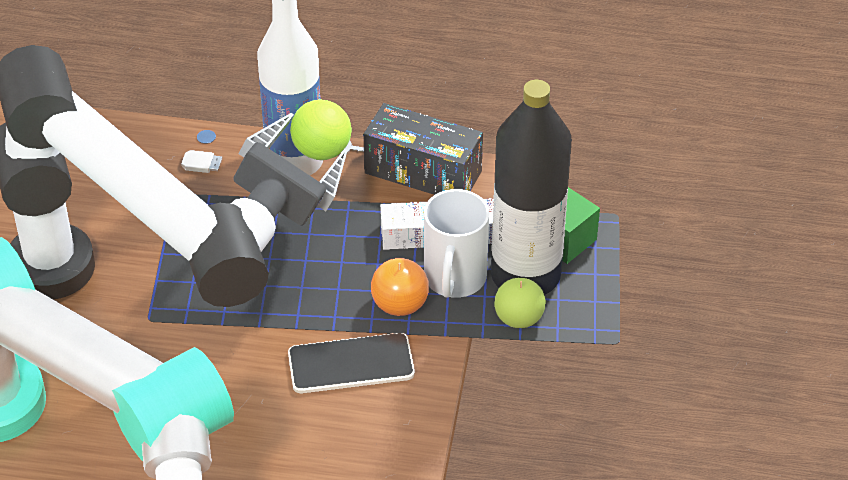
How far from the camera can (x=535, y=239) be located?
231.4 centimetres

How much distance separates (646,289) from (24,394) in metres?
1.478

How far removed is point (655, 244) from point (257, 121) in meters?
0.809

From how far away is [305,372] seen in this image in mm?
2303

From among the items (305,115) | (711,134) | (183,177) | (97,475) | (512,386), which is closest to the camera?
(97,475)

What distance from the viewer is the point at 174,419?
78.06 inches

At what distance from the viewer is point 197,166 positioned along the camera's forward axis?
99.87 inches

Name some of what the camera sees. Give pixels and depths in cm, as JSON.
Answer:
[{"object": "box", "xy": [422, 151], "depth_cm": 246.6}, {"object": "phone", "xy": [350, 362], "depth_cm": 231.3}]

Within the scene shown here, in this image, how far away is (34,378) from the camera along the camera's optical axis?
7.420 feet

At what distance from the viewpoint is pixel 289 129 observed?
8.098ft

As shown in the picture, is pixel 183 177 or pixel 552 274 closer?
pixel 552 274

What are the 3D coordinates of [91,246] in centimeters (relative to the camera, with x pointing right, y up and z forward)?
(-41.4, -0.8, 240.9)

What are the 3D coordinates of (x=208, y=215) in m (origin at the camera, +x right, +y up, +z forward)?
(-0.245, 0.028, 2.199)

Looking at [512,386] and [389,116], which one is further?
[512,386]

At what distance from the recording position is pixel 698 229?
3545 millimetres

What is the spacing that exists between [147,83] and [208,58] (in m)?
0.136

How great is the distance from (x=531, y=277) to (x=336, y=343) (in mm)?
251

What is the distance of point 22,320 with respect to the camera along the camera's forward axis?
2035 mm
